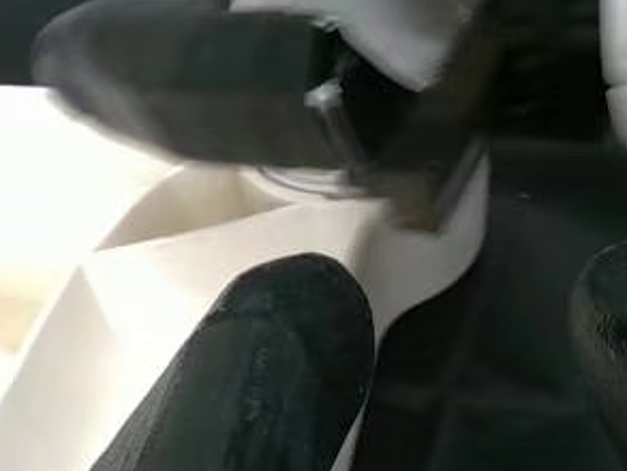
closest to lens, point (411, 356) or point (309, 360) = point (309, 360)
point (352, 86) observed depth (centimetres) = 12.4
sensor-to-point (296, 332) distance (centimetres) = 7.9
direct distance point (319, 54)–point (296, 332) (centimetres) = 5.5
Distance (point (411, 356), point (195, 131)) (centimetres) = 7.5
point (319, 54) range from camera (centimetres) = 12.1
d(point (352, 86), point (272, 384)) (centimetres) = 6.3
